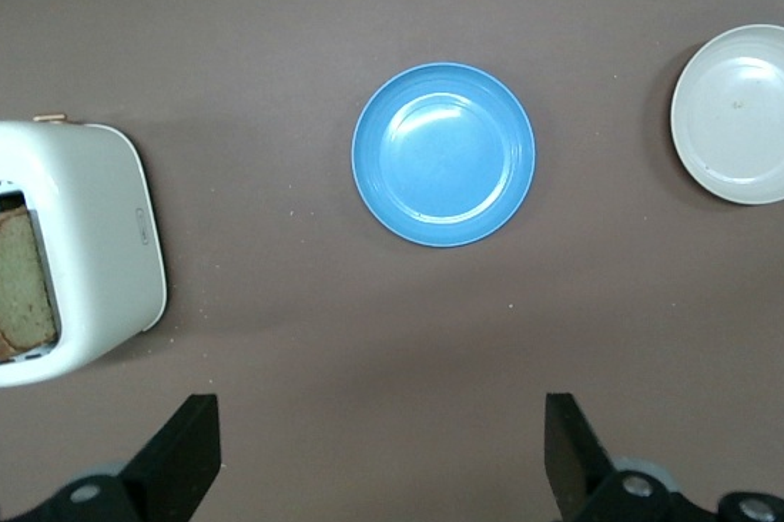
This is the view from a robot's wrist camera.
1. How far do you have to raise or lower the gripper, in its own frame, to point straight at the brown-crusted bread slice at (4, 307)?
down: 42 millimetres
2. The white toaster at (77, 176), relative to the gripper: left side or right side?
left
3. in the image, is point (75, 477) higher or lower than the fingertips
lower
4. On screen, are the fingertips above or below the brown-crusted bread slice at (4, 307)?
below
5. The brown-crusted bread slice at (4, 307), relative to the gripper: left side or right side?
left
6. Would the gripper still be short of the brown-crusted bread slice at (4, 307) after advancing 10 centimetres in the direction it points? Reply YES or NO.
YES
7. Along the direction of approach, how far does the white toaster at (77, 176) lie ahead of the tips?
321 millimetres
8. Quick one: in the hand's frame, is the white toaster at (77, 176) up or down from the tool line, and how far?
up: 51 millimetres
